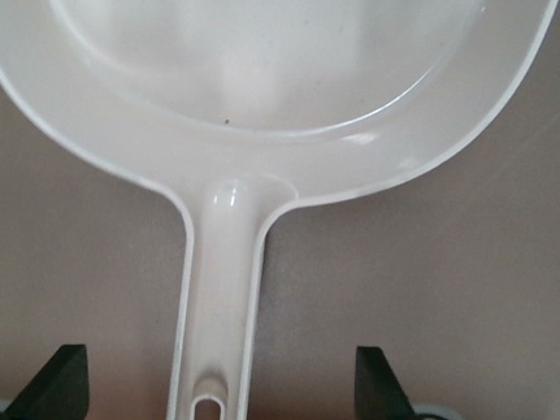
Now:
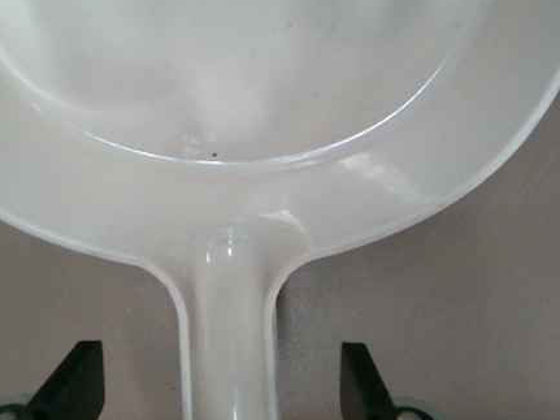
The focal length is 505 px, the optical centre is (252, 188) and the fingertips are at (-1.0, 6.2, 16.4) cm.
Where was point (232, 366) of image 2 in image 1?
[221, 291]
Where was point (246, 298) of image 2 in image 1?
[241, 234]
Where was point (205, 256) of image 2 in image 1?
[213, 198]
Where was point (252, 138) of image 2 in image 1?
[260, 112]
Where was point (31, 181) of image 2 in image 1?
[82, 114]
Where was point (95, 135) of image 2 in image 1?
[132, 91]
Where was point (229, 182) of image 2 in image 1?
[237, 145]
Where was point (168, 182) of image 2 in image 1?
[190, 134]
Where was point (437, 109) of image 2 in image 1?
[414, 110]
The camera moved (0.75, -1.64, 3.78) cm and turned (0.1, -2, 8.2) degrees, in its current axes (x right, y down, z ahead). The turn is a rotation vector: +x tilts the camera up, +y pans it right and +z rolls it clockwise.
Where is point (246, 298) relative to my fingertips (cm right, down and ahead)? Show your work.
Match in image 1: (241, 234)
Lens distortion: small
Without the rotation = (241, 234) rotated by (-0.1, 2, -8.2) degrees = (265, 235)
Shift in y = 235 - 298 = -63 px
Pixels from centre = 235 - 188 = 47 px
Depth = (focal length * move down - pixels from centre * move ahead) / shift = (505 * (-1.64) - 47 * 3.78) / (-63) = (-828.2 - 177.66) / (-63) = -1005.86 / (-63) = 16.0 cm
Right of the camera = (x - centre x) * depth / focal length = (246 - 252) * 16.0 / 505 = -0.2 cm
Down from the camera = (y - centre y) * depth / focal length = (298 - 188) * 16.0 / 505 = 3.5 cm
From the fingertips = (right, down, depth) - fingertips = (-0.2, 3.5, 16.0) - (-1.0, 6.2, 16.4) = (0.8, -2.7, -0.4) cm
Between the fingers? no
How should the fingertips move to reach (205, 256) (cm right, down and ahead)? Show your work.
Match in image 1: (213, 198)
Lens distortion: small
Without the rotation = (213, 198) rotated by (-0.1, 2, -8.2) degrees = (233, 203)
Shift in y = 203 - 256 = -53 px
Pixels from centre = 203 - 188 = 15 px
Depth = (focal length * move down - pixels from centre * move ahead) / shift = (505 * (-1.64) - 15 * 3.78) / (-53) = (-828.2 - 56.7) / (-53) = -884.9 / (-53) = 16.7 cm
Right of the camera = (x - centre x) * depth / focal length = (205 - 252) * 16.7 / 505 = -1.6 cm
Down from the camera = (y - centre y) * depth / focal length = (256 - 188) * 16.7 / 505 = 2.2 cm
From the fingertips = (right, down, depth) - fingertips = (-1.6, 2.2, 16.7) - (-1.0, 6.2, 16.4) = (-0.6, -4.0, 0.3) cm
Between the fingers? no
